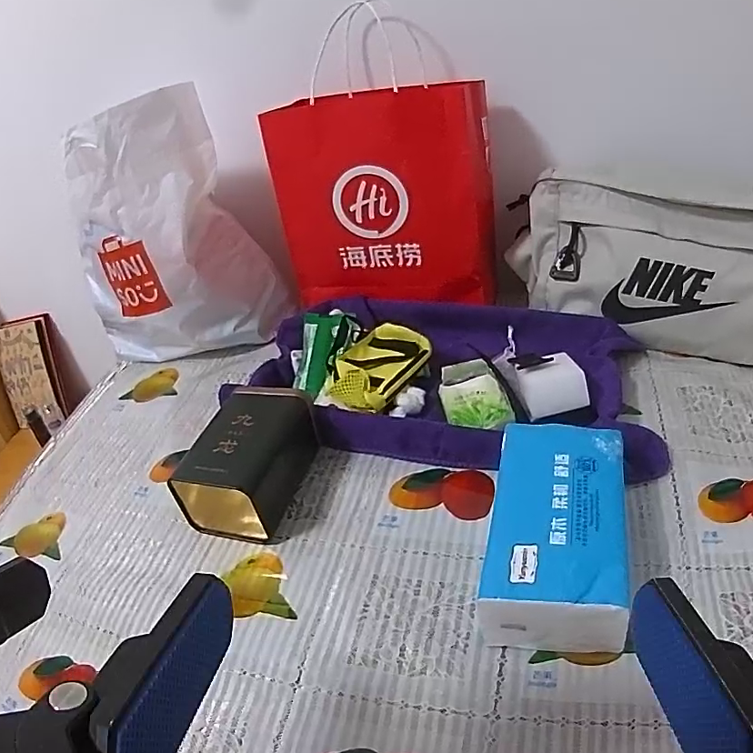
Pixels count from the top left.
Q1. Is the width of the blue tissue pack over 62 mm? (Y/N)
A1. Y

Q2. Benchmarked against the blue tissue pack, is the purple cloth bag at 458,331 farther or closer from the viewer's standpoint?
A2. farther

Q3. Where is the blue tissue pack vertically in the frame compared to the purple cloth bag at 458,331, up or down?
A3. down

Q4. Move the blue tissue pack, not the camera: which way, horizontally, gets it centred in the image?
A4. left

